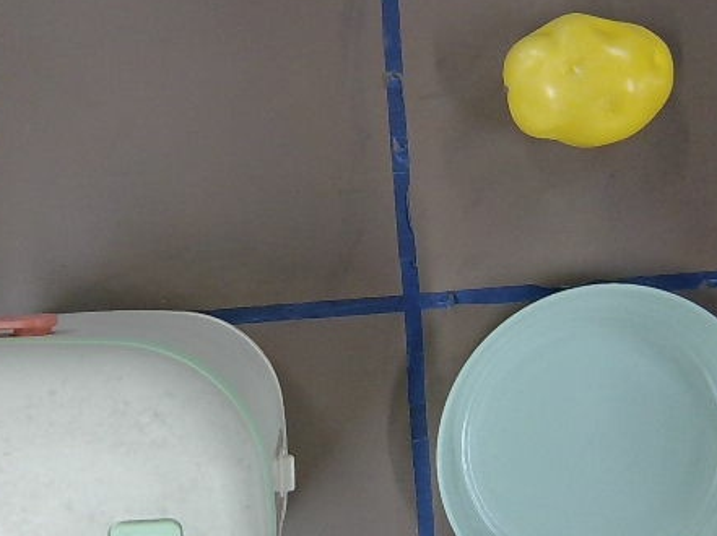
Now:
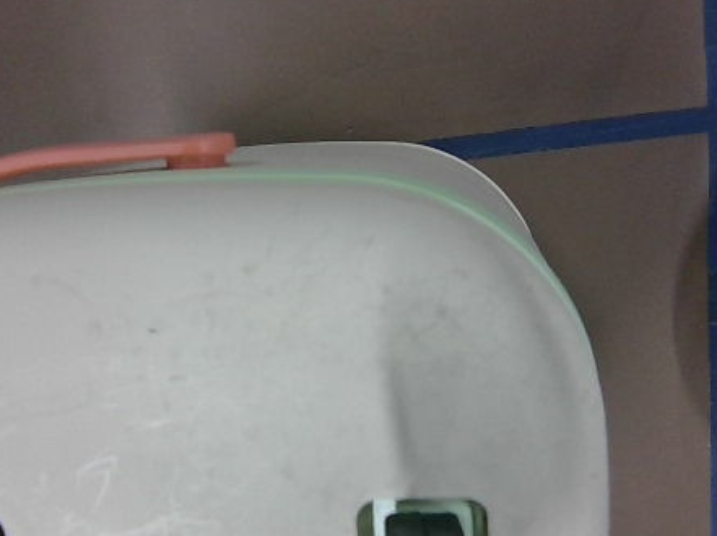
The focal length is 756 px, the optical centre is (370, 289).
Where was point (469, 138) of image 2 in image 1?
[247, 309]
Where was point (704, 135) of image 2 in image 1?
[401, 313]
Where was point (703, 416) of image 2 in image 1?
[411, 509]
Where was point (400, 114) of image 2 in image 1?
[200, 291]
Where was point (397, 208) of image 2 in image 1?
[142, 364]
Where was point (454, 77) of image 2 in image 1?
[237, 268]
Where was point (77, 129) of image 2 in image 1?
out of view
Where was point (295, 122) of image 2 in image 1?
[124, 293]
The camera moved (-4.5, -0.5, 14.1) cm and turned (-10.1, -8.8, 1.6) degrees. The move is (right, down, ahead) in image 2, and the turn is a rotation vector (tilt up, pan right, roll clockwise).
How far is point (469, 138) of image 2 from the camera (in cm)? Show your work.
In image 1: (247, 309)
Lens distortion: small
With the camera's turn undone = (247, 309) rotated by (10.1, 8.8, -1.6) degrees = (363, 177)
Parallax in x = 363 - 469 = -106 px
Pixels from centre = 363 - 370 = -7 px
Depth = (focal length * move right - pixels from centre * move ahead) / parallax = (756 * (-4.5) - (-7) * 14.1) / (-106) = (-3402 - (-98.7)) / (-106) = -3303.3 / (-106) = 31.2 cm
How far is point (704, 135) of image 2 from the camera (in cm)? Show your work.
In image 1: (401, 313)
Lens distortion: small
With the camera's turn undone = (401, 313) rotated by (10.1, 8.8, -1.6) degrees = (519, 175)
Parallax in x = 519 - 704 = -185 px
Pixels from centre = 519 - 370 = 149 px
Depth = (focal length * move right - pixels from centre * move ahead) / parallax = (756 * (-4.5) - 149 * 14.1) / (-185) = (-3402 - 2100.9) / (-185) = -5502.9 / (-185) = 29.7 cm
